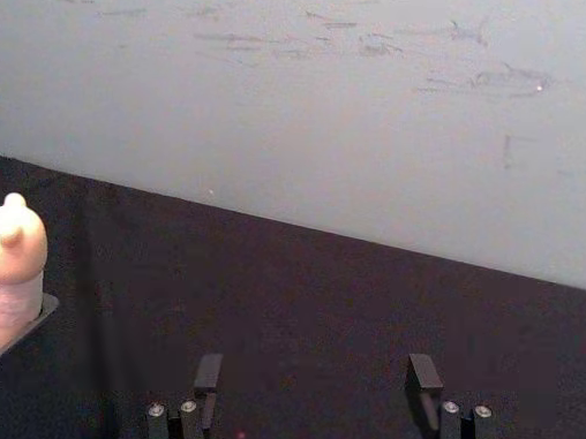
Pick the farther one: the spot at pixel (160, 62) or the spot at pixel (366, 36). spot at pixel (160, 62)
For the spot at pixel (314, 129) and the spot at pixel (111, 167), whose distance to the camera is larger? spot at pixel (111, 167)
Work out how far the spot at pixel (31, 243) is from the camera's viewpoint. I need it in centimeters. Roughly is fine. Just the number. 12
Which of the spot at pixel (157, 430) and the spot at pixel (291, 129) is at the front, depth-wise? spot at pixel (157, 430)
Q: distance between the spot at pixel (31, 243) and the spot at pixel (314, 129) in centimeters? Roughly is fine. Just the number. 29
Give the 3D distance separating the spot at pixel (157, 430) and the spot at pixel (366, 36). I need it in centimeters. Roughly is fine. Just the number. 31
Could you tell me how far apart the spot at pixel (111, 167) and the spot at pixel (160, 62) really are in centimeters? Roughly is fine. Just the number. 14
